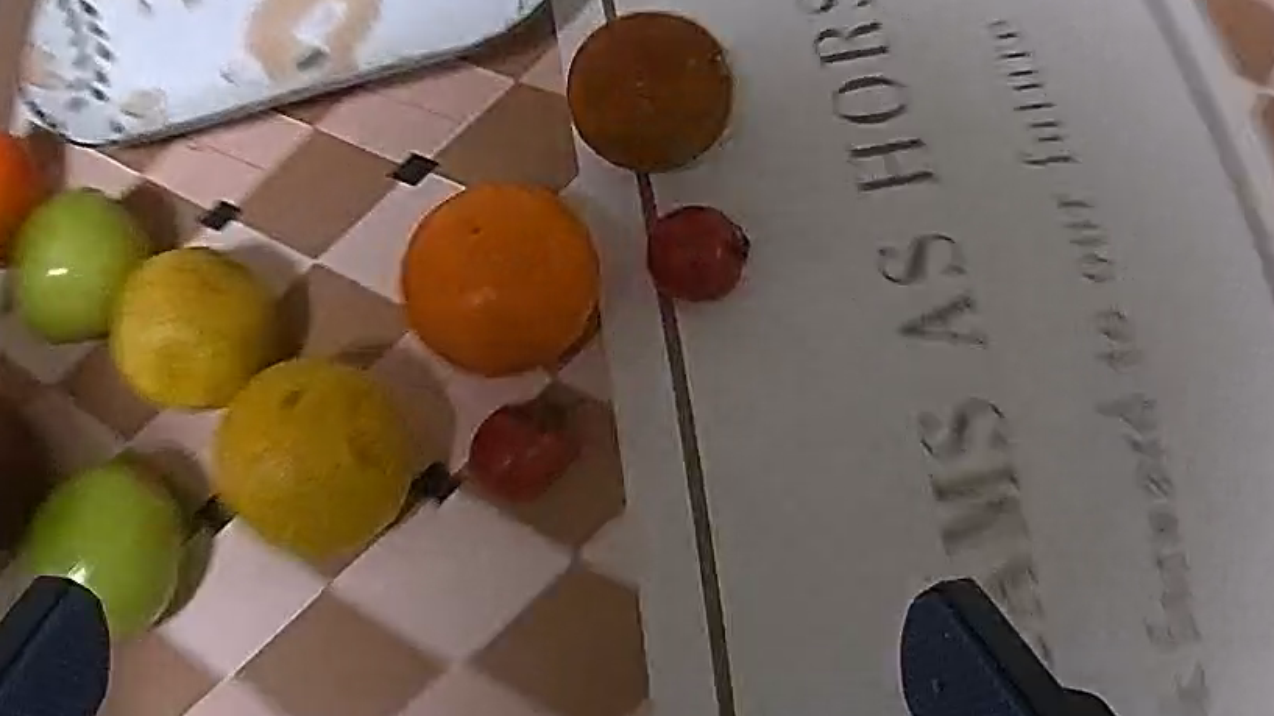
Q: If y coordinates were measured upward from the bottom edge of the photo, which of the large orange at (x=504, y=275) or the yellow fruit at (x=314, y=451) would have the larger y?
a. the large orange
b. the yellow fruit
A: a
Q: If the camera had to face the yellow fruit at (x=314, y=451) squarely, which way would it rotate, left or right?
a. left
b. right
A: a
